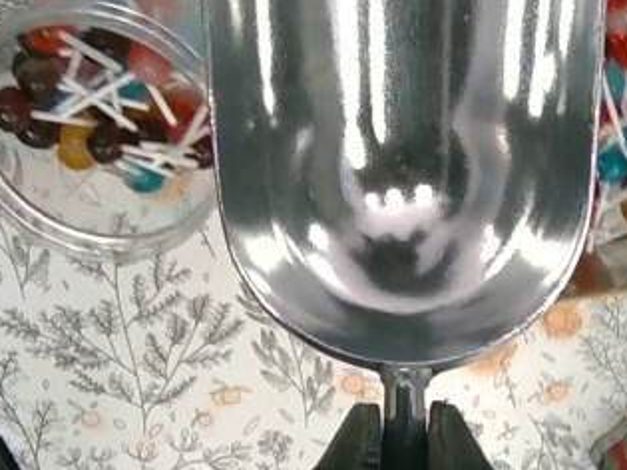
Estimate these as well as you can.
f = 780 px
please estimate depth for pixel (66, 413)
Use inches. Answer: 15.4 inches.
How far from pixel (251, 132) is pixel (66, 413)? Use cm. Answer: I'd say 30.4 centimeters.
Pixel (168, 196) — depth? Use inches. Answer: Depth: 13.1 inches.
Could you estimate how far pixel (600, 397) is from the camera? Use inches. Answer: Roughly 15.3 inches.
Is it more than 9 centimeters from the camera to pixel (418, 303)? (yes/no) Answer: yes
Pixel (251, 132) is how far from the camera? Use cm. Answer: It's roughly 12.5 centimeters from the lens.
